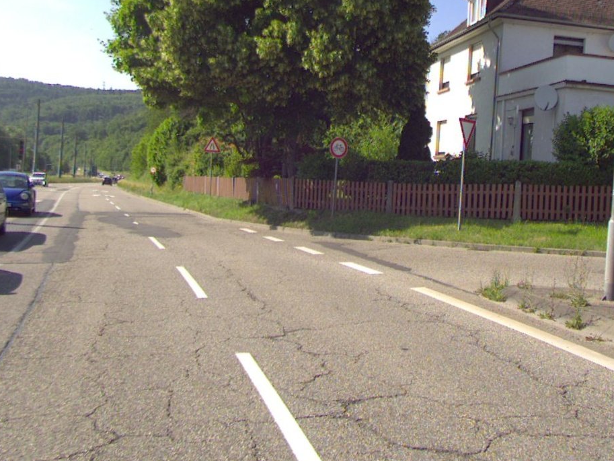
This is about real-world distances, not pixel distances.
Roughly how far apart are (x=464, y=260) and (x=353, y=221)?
18.7 ft

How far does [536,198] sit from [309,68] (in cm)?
716

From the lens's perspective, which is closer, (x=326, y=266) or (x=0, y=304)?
(x=0, y=304)

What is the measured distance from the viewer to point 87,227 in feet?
65.5

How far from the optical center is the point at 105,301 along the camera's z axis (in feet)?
26.8

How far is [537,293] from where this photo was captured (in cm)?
809

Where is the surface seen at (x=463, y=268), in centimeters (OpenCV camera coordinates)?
(273, 63, 1161)

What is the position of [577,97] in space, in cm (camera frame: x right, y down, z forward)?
(883, -416, 2132)

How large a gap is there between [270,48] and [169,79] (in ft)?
10.3

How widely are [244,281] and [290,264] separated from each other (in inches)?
80.4

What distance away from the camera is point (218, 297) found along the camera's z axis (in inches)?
338

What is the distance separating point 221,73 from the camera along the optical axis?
18343 mm

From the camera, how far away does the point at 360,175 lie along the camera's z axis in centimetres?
2108

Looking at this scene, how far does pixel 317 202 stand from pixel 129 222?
6168mm

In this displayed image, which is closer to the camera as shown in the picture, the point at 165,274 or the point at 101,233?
the point at 165,274

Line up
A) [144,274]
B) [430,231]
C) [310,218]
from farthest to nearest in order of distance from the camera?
1. [310,218]
2. [430,231]
3. [144,274]

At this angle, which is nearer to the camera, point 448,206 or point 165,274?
point 165,274

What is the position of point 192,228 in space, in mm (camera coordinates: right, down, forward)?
(-3439, -80, 20256)

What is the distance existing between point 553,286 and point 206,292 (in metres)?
4.54

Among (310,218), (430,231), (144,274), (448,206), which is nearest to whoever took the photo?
(144,274)

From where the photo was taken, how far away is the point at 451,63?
31.4 m

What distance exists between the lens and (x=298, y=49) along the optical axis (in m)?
18.7

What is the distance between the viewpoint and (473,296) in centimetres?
872
